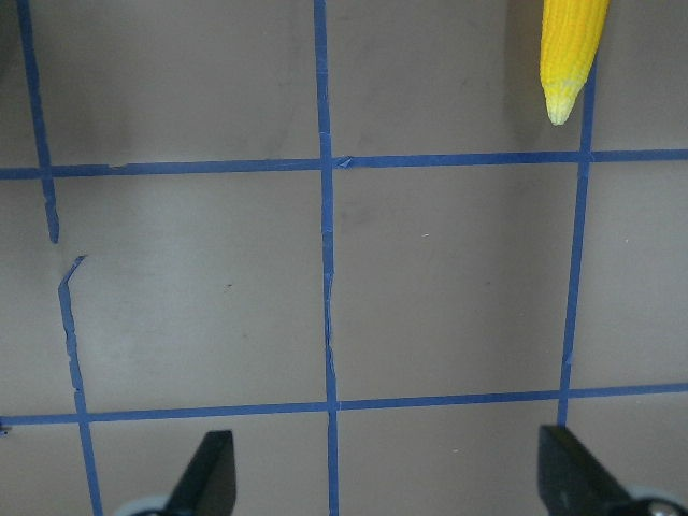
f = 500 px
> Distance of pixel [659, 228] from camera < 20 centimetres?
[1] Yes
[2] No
[2]
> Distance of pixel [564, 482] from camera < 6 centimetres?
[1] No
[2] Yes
[1]
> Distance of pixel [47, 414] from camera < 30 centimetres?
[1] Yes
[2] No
[2]
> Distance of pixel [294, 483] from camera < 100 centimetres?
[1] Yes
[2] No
[1]
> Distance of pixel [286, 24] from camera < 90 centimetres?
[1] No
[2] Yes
[2]
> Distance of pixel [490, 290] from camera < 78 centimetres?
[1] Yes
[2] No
[1]
